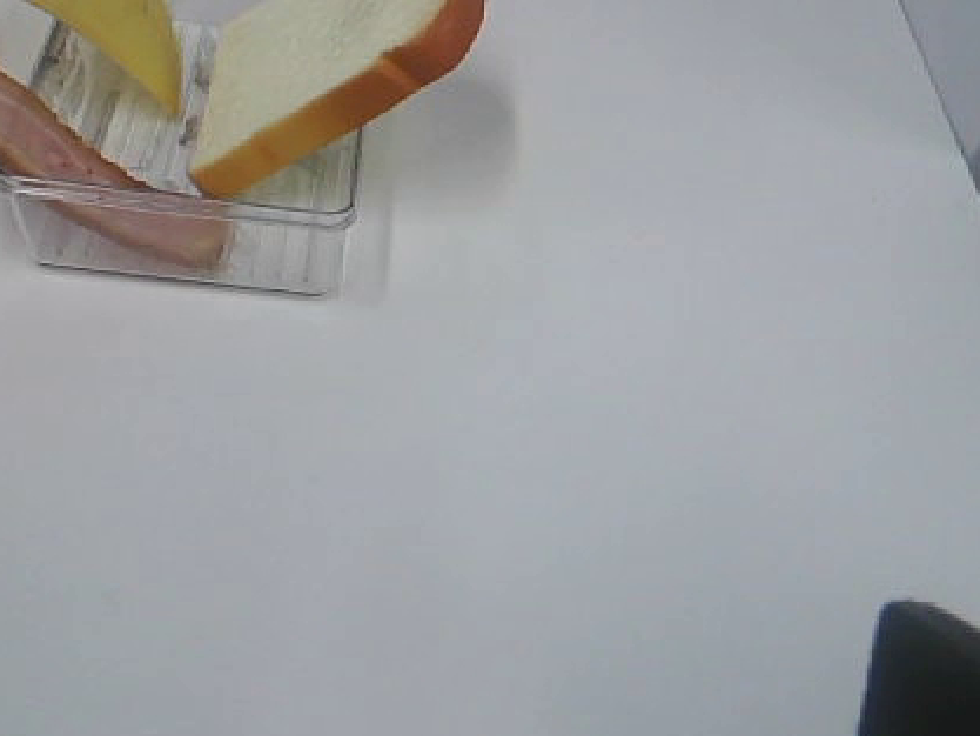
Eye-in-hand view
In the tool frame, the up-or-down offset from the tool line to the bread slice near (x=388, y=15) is 40 mm up.
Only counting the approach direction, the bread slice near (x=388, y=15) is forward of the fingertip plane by 362 mm.
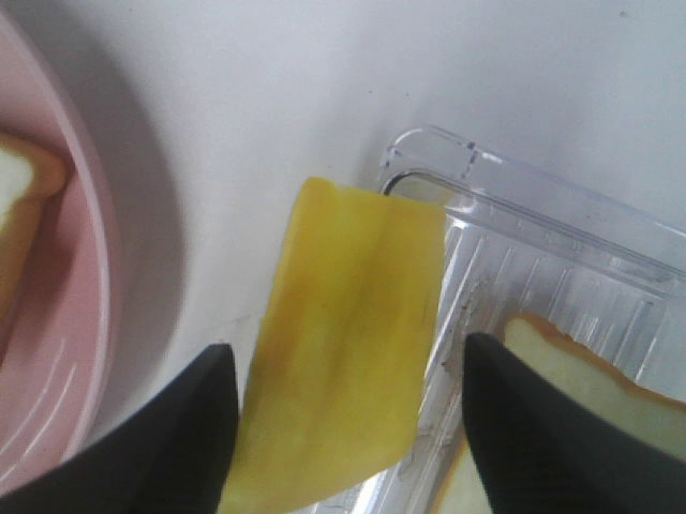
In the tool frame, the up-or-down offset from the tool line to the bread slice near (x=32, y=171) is 37 mm up.
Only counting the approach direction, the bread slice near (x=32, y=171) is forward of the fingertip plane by 42 mm.
